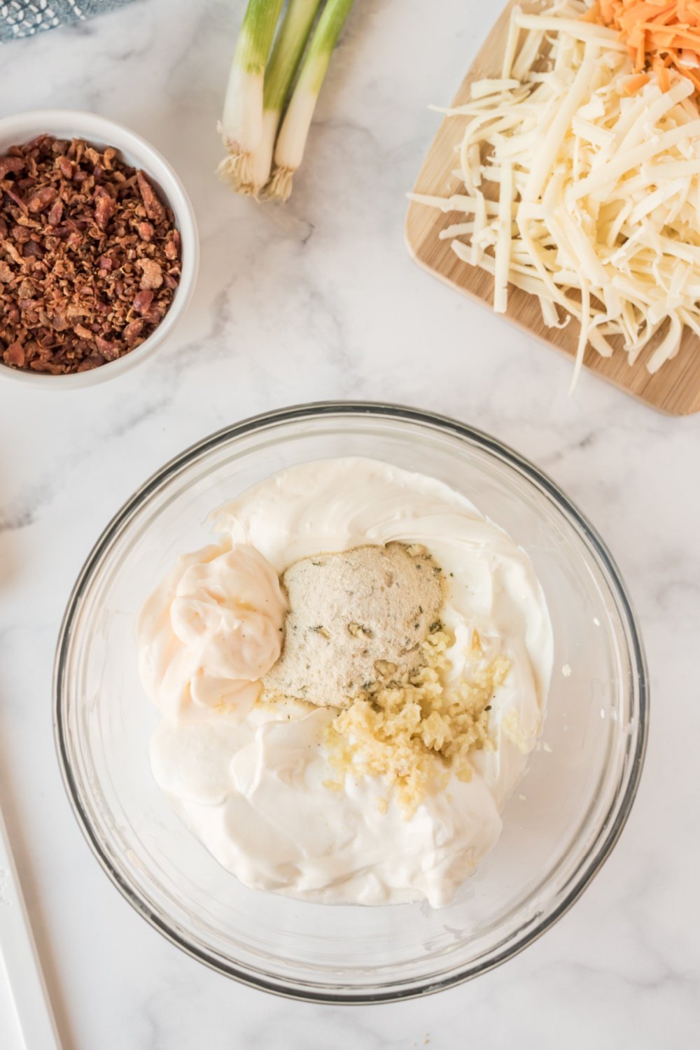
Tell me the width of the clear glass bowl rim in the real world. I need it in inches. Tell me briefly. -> Just about 8.9 in.
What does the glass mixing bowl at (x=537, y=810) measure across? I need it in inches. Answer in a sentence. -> I'd say 9.1 in.
